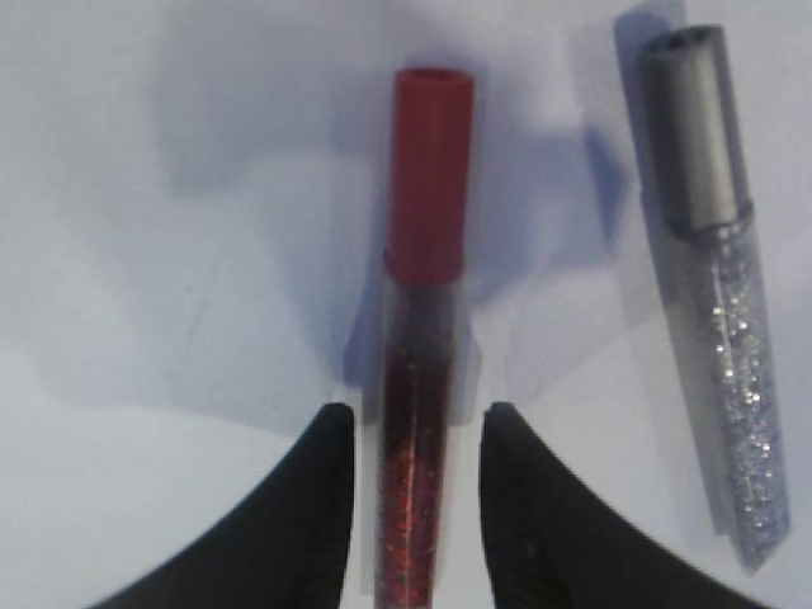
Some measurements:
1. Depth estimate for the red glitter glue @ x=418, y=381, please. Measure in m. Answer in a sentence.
The scene depth at the red glitter glue @ x=418, y=381 is 0.113 metres.
